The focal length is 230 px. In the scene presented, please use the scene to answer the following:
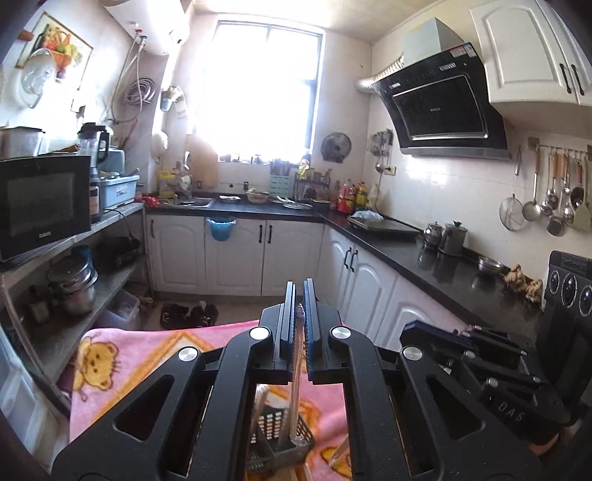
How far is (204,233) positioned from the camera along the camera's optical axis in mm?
1417

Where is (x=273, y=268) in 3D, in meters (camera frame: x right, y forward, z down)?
(-0.159, 1.610, 0.228)

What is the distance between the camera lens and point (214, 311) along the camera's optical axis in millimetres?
1490

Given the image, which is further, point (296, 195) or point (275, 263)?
point (296, 195)

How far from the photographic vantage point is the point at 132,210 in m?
1.056

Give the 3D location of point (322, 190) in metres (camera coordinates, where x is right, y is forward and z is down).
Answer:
(0.243, 1.998, -0.402)

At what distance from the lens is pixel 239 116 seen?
184.9cm

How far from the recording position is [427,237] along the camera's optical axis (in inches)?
43.35

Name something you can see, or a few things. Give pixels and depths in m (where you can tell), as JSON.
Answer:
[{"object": "thin wrapped chopstick", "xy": [296, 389], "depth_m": 0.105}, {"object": "dark slotted utensil basket", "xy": [274, 440]}, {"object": "microwave", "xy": [41, 200]}, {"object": "pink bear blanket", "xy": [122, 370], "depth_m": 0.350}, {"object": "black L-shaped counter", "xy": [426, 252], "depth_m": 1.024}]

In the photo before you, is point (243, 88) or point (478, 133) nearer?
point (478, 133)

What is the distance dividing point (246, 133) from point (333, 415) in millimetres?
2087

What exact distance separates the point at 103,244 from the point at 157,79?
1.280 meters

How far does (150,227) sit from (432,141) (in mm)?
1908

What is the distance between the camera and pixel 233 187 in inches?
75.53

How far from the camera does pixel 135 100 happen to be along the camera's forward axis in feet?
3.658

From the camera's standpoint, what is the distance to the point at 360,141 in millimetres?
2038

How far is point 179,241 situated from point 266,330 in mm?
1517

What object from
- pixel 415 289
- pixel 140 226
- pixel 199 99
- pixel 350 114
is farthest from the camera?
pixel 350 114
